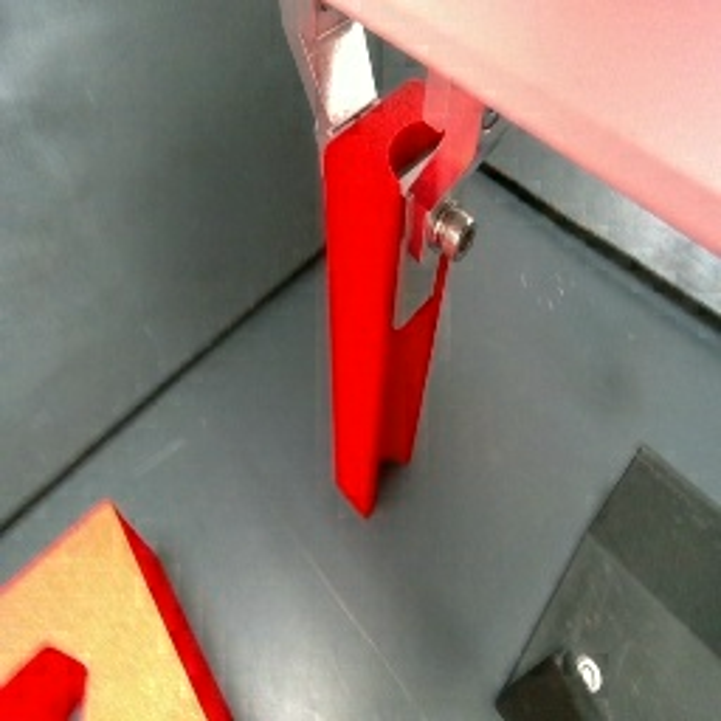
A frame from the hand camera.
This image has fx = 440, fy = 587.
Input: Estimate depth: the spot at 539,688.
A. 9 in
B. 6 in
Output: B.
Input: As seen in the photo, which lies farther from the camera: the spot at 308,651 or the spot at 522,471?
A. the spot at 308,651
B. the spot at 522,471
Output: B.
Input: How much more distant than the spot at 94,536 is the spot at 190,533?
A. 2 in
B. 3 in
Output: A.
Input: In three-dimensional space, how far apart are the spot at 94,536 and the spot at 190,533?
A. 2 in
B. 4 in
Output: A.
Input: how far apart the spot at 626,370 and the spot at 308,651
A. 3 in
B. 2 in
C. 5 in
D. 9 in
Output: D.
Input: What's the depth of the spot at 626,370 in this frame?
A. 10 in
B. 21 in
Output: A.
